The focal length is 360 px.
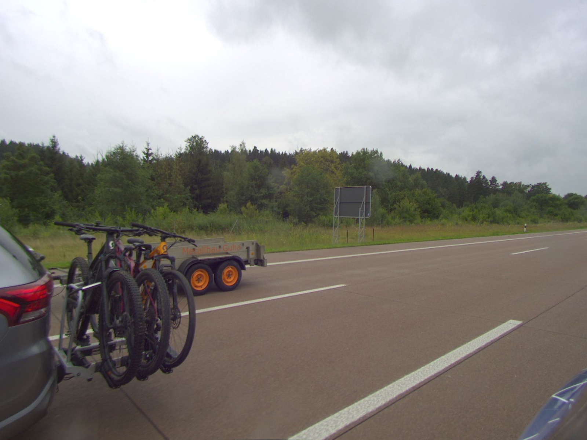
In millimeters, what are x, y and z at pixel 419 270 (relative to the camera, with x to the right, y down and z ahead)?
(3553, 1366, 10530)

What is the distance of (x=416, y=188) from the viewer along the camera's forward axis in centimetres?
7934

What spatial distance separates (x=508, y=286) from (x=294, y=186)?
39982 mm

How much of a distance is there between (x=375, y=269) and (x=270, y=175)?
121ft

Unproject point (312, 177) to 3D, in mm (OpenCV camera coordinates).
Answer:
(2297, -5244, 46609)

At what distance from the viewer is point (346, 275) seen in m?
9.63

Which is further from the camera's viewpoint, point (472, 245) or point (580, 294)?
point (472, 245)

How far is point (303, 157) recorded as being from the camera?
2246 inches

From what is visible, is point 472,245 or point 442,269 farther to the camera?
point 472,245

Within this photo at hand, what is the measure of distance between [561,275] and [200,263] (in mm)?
9254

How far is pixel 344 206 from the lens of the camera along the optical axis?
2559cm

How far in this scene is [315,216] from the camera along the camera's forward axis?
159 ft

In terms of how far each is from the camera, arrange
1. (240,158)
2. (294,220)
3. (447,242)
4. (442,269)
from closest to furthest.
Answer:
1. (442,269)
2. (447,242)
3. (294,220)
4. (240,158)

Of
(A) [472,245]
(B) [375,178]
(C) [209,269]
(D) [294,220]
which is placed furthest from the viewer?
(B) [375,178]

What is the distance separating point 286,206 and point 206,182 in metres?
14.9

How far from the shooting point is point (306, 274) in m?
9.66

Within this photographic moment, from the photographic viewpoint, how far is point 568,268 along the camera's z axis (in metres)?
11.4

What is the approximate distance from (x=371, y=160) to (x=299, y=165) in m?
14.1

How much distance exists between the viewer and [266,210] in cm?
3941

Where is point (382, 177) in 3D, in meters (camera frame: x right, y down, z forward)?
(15.36, -7.12, 63.95)

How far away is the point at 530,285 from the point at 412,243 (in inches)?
524

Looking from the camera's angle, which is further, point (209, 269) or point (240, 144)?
point (240, 144)

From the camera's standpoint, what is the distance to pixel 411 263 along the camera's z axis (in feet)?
40.7
